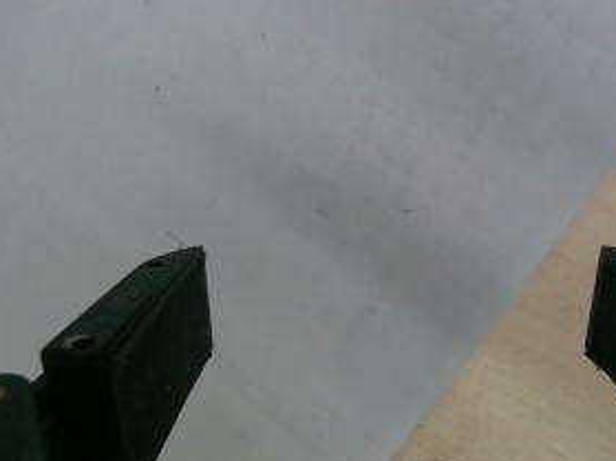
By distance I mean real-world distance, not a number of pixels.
Going straight from the spot at pixel [204, 153] to the spot at pixel [422, 382] covers 10.9 centimeters.
From the camera's viewpoint, the closer of the sheet at pixel [219, 113] and the spot at pixel [597, 144] is the spot at pixel [597, 144].
The actual distance between the spot at pixel [54, 12] and the sheet at pixel [219, 113] is close to 7.0 centimeters.
Of the spot at pixel [54, 12] and the spot at pixel [38, 411], nearest the camera position is the spot at pixel [38, 411].
Relative to the camera, the spot at pixel [347, 58] sits at a depth of 15.6 centimeters.
The 3D distance between the spot at pixel [347, 58] and the spot at pixel [38, 411] comes to 13.0 centimeters.
